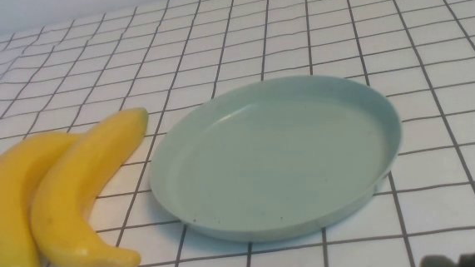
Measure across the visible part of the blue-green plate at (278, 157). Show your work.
True size ≈ 19.4 cm
Opposite edges: (151, 184), (401, 134)
Size in pixels = √((401 − 151)² + (184 − 134)²) = 255 px
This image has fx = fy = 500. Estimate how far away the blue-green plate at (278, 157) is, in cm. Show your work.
Depth = focal length × true size / size in pixels = 500 × 19.4 / 255 = 38.0 cm
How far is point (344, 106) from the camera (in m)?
0.439
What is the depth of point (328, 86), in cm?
45.3
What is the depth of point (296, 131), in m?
0.429
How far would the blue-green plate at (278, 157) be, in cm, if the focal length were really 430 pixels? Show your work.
Depth = focal length × true size / size in pixels = 430 × 19.4 / 255 = 32.7 cm
